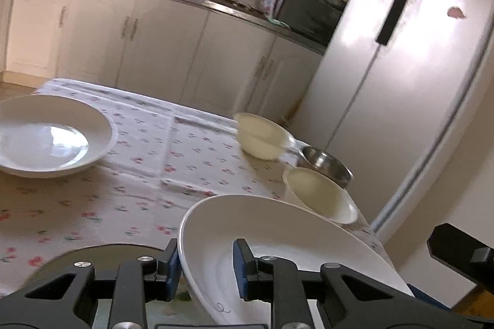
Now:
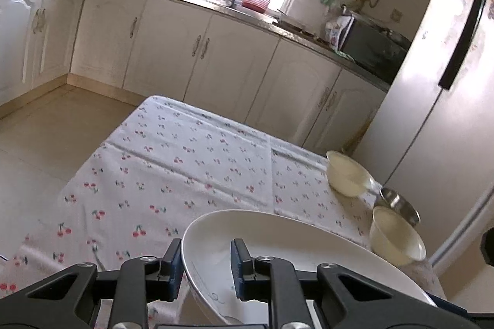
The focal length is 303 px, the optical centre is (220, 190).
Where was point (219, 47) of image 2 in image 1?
[149, 27]
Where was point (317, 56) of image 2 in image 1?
[250, 26]
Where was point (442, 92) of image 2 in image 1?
[380, 48]
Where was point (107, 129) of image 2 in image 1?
hidden
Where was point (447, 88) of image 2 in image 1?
[385, 43]
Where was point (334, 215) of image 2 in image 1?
[242, 181]
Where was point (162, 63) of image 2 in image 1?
[93, 49]
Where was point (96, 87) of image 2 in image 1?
[31, 81]
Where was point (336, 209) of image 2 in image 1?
[245, 174]
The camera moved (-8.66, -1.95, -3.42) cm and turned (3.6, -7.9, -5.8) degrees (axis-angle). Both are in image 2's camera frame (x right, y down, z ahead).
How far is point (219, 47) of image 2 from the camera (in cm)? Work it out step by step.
In image 1: (149, 27)
Lens distortion: too large to triangulate
Depth ≈ 145.6 cm
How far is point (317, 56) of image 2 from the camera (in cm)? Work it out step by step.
In image 1: (250, 26)
Lens distortion: too large to triangulate
Depth ≈ 141.7 cm
